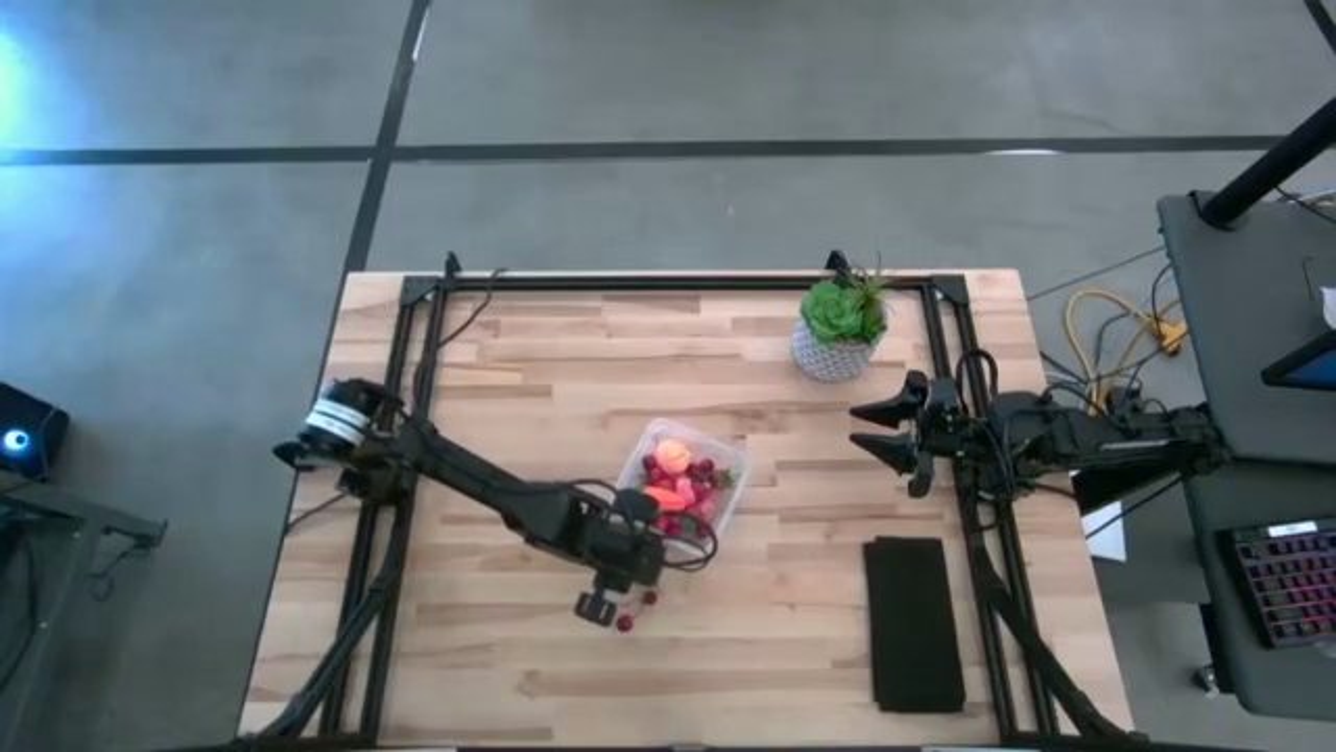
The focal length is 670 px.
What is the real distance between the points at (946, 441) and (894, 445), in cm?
6.6
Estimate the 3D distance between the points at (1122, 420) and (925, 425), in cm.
23.6
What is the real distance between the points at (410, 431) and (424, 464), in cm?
3.7
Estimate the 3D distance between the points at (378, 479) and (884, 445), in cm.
67.0
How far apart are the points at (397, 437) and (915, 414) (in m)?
0.638
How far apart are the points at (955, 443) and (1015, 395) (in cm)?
9.9
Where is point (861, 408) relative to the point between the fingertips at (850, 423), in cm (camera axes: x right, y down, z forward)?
1.7, -1.9, 1.0
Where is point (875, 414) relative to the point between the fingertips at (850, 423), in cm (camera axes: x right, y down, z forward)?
3.8, -1.0, 1.4
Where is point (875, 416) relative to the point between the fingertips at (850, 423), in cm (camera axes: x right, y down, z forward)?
3.8, -0.7, 1.7
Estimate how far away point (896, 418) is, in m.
0.895
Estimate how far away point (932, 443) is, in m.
0.836
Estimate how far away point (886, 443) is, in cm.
83.6
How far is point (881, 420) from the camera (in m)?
0.900
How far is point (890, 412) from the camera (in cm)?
88.9
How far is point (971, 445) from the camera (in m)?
0.827
